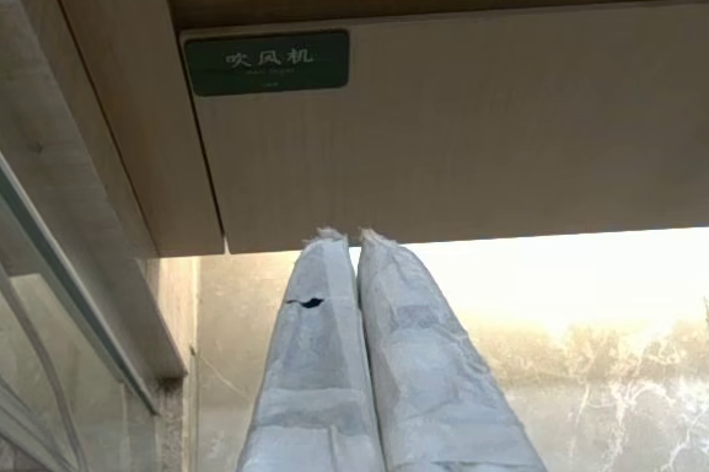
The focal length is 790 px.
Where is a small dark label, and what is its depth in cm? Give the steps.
Pixel: (285, 63)
Edge pixels: (188, 68), (347, 58)
Span in the image = sqrt((347 - 188)^2 + (68 - 58)^2) = 159 px
Physical span: about 9.0 cm
Depth = focal length * physical span / span in the image = 790 * 9.0 / 159 = 44.7 cm
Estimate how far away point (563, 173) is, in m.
0.559
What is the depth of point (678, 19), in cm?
42.5
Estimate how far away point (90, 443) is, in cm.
51.7
